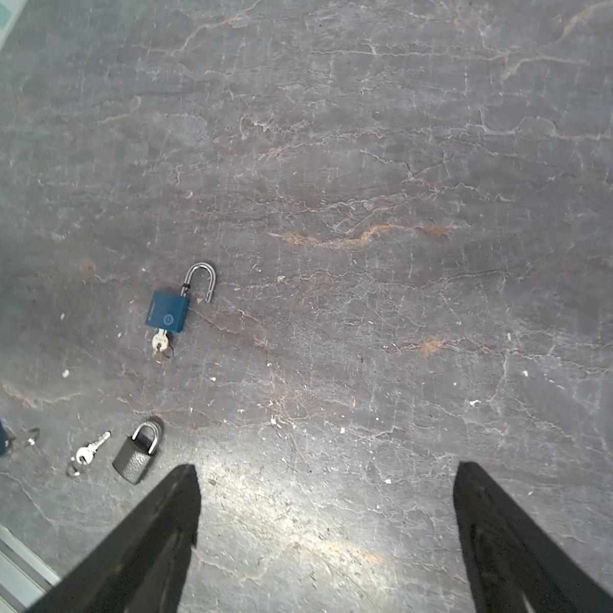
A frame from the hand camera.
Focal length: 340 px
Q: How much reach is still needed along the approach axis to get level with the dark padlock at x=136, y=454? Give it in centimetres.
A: 16.5 cm.
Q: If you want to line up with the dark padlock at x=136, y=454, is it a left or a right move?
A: Left.
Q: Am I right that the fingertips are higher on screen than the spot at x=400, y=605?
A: Yes.
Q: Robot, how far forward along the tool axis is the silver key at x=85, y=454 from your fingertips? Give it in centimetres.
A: 18.0 cm.
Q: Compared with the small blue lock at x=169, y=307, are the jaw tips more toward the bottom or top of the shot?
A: Bottom.
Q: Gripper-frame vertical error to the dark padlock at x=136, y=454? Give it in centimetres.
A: 18.5 cm down.
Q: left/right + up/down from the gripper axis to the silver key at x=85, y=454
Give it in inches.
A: 9.4 in left, then 8.0 in down.
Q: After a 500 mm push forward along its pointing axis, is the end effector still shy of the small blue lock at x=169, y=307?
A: No.
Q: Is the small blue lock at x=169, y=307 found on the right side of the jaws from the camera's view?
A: No.
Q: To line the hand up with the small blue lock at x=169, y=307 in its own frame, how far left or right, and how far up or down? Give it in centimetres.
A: 15.4 cm left, then 7.9 cm down.
